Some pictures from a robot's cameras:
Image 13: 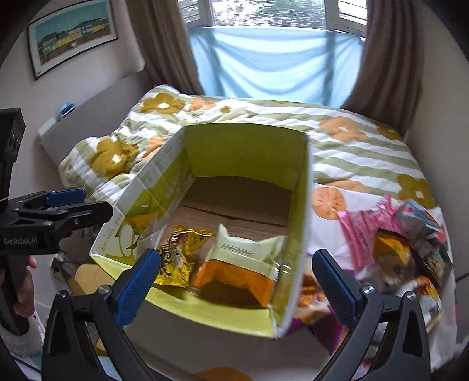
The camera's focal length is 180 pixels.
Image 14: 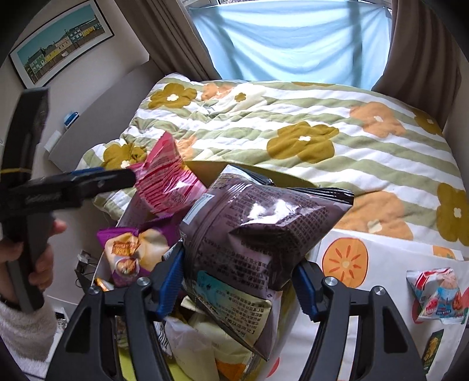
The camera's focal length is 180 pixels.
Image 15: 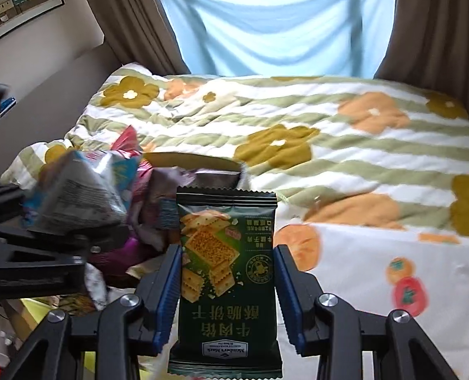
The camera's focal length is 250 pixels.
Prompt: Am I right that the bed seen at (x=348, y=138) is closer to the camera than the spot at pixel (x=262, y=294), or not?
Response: No.

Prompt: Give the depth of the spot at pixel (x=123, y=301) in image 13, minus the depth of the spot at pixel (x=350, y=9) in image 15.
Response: -95.4 centimeters.

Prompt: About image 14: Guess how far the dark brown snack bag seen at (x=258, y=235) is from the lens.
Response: 9.3 centimeters.

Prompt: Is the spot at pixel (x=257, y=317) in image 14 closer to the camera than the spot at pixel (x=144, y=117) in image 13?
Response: Yes.

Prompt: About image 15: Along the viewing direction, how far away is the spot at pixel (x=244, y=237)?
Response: 11.6 centimeters.

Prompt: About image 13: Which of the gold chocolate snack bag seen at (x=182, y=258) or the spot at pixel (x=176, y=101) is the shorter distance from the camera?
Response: The gold chocolate snack bag seen at (x=182, y=258).

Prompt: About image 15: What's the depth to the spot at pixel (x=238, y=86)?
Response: 118.7 centimeters.

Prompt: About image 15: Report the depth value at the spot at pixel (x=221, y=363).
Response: 9.3 centimeters.

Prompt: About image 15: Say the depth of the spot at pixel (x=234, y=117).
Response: 105.8 centimeters.

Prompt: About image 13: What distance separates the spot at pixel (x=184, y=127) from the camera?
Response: 35.9 centimeters.

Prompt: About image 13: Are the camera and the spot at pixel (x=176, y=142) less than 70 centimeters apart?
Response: Yes.

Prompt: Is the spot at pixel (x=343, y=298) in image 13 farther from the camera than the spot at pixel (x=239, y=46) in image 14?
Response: No.

